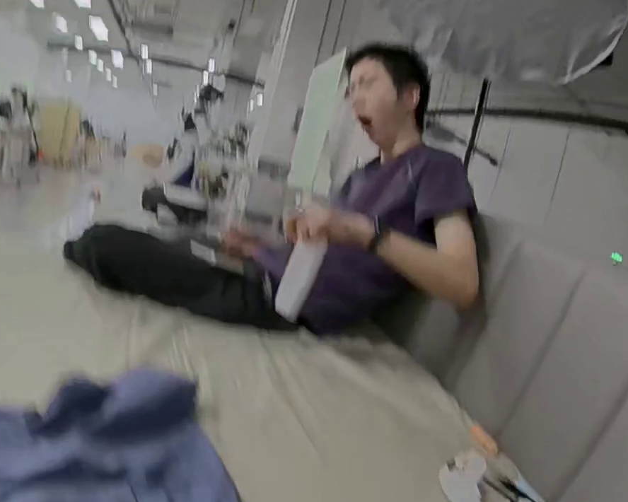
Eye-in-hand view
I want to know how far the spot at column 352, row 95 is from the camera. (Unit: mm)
about 955 mm

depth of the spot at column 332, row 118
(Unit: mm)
about 4036 mm

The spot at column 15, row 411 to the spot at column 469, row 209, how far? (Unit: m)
about 0.826 m

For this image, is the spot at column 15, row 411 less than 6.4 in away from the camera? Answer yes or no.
no

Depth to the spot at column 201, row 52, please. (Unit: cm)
about 676.1 cm

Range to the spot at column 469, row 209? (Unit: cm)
about 79.6 cm

